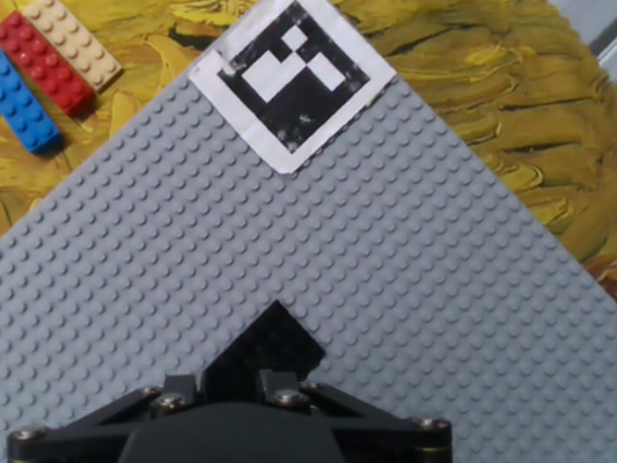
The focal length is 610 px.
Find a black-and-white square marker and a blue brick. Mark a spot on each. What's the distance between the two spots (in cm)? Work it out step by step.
Black-and-white square marker: pixel (292, 72), depth ≈ 28.1 cm
Blue brick: pixel (10, 95), depth ≈ 26.8 cm
Gap across the image ≈ 12.6 cm
Depth gap = 28.1 - 26.8 = 1.3 cm
Distance = √(gap across the image² + depth gap²) = √(12.6² + 1.3²) = 12.7 cm
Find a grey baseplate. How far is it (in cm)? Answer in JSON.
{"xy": [470, 329], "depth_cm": 27.8}
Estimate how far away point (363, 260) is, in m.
0.279
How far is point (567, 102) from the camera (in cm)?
28.8
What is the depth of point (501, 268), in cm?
27.9
